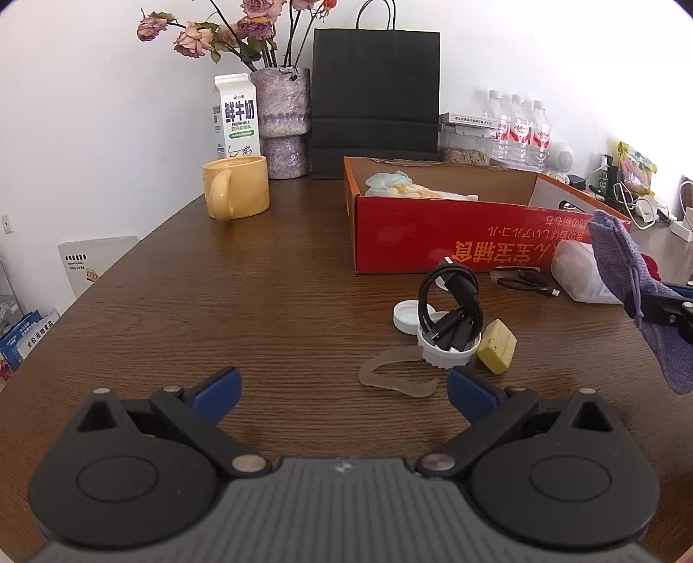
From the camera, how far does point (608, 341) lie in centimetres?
19.8

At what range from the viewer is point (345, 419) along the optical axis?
0.521ft

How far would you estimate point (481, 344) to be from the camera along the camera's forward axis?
183 mm

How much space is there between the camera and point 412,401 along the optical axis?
168mm

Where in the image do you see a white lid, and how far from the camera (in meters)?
(448, 350), 0.186 meters

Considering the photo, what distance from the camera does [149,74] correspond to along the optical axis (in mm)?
585

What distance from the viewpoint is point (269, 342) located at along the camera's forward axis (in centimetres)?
21.1

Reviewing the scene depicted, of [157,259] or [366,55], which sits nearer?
[157,259]

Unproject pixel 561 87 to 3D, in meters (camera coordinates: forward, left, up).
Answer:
(0.580, -0.571, 0.532)

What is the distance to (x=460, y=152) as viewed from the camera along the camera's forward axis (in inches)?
23.43

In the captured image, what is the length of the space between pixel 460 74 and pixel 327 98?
336 mm

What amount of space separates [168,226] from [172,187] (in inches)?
17.01

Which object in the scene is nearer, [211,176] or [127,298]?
[127,298]

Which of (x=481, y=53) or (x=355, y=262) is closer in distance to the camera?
(x=355, y=262)

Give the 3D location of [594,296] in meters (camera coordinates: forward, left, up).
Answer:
(0.227, -0.225, -0.006)

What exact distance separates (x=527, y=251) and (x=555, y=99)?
26.74 inches

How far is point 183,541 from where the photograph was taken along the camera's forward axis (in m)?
0.034

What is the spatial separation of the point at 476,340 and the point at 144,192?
912mm
